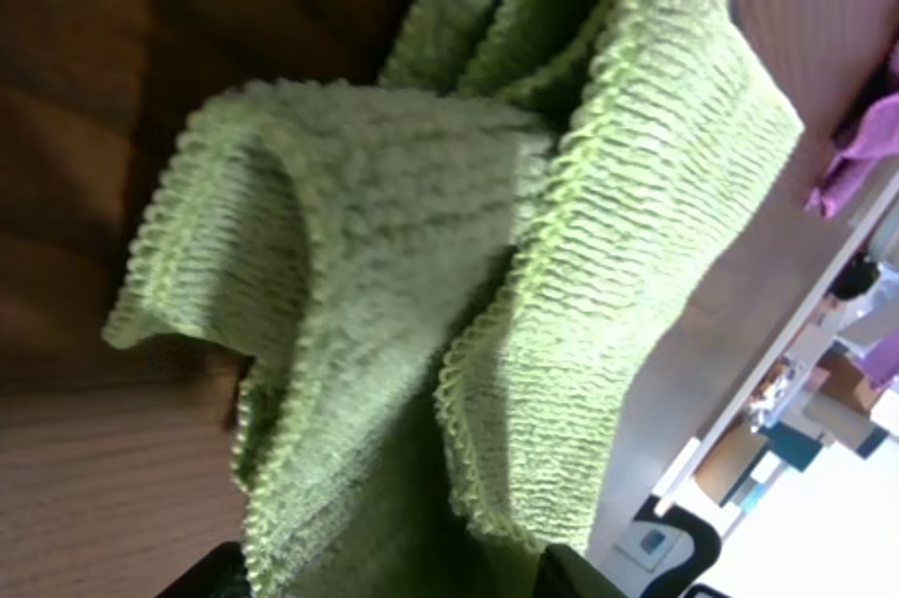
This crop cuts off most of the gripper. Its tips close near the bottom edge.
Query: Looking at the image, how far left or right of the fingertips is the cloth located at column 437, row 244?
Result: 0.7 cm to the right.
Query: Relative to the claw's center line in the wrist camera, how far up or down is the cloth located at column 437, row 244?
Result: 5.1 cm up.
